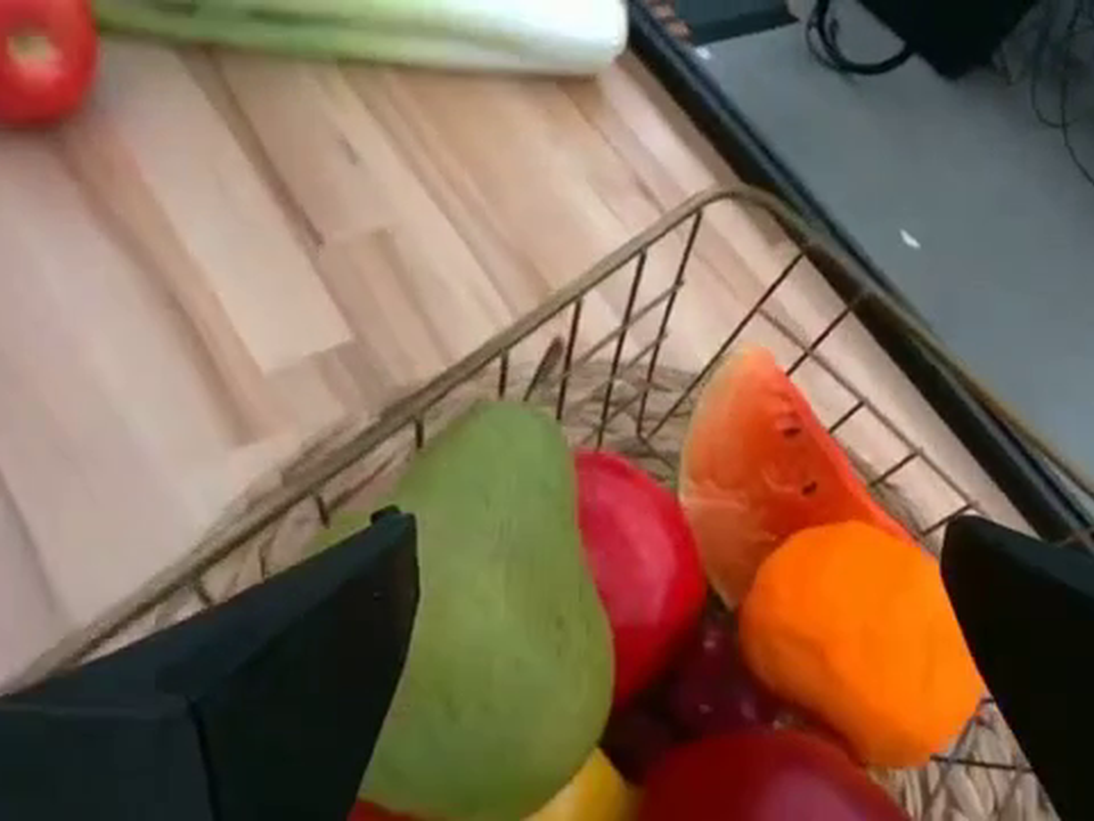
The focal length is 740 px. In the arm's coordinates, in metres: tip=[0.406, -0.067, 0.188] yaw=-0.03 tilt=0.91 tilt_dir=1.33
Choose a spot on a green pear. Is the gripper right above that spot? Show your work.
Green pear: at (504, 596)
Where the gripper would land: (592, 641)
Error right in the picture ≈ -0.022 m
Error up in the picture ≈ 0.005 m
Picture right, in the arm's axes = (cos(yaw), sin(yaw)) = (cos(-0.03), sin(-0.03)) = (1.000, -0.030)
Picture up, in the arm's axes = (-sin(yaw), cos(yaw)) = (0.030, 1.000)
Move = error right * picture right + error up * picture up = -0.022 * (1.000, -0.030) + 0.005 * (0.030, 1.000) = (-0.022, 0.006) m
New position = tip + move = (0.406, -0.067) + (-0.022, 0.006) = (0.384, -0.061) m
Length of the move = sqrt((-0.022)^2 + 0.006^2) = 0.023 m
Lined up (within 0.02 m)? 0.023 >= 0.02, so no
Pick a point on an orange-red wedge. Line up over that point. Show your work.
Orange-red wedge: at (766, 466)
Where the gripper would land: (592, 641)
Error right in the picture ≈ 0.072 m
Error up in the picture ≈ 0.076 m
Picture right, in the arm's axes = (cos(yaw), sin(yaw)) = (cos(-0.03), sin(-0.03)) = (1.000, -0.030)
Picture up, in the arm's axes = (-sin(yaw), cos(yaw)) = (0.030, 1.000)
Move = error right * picture right + error up * picture up = 0.072 * (1.000, -0.030) + 0.076 * (0.030, 1.000) = (0.074, 0.074) m
New position = tip + move = (0.406, -0.067) + (0.074, 0.074) = (0.480, 0.007) m
Length of the move = sqrt(0.074^2 + 0.074^2) = 0.105 m
Lined up before moving (within 0.02 m)? 0.105 >= 0.02, so no
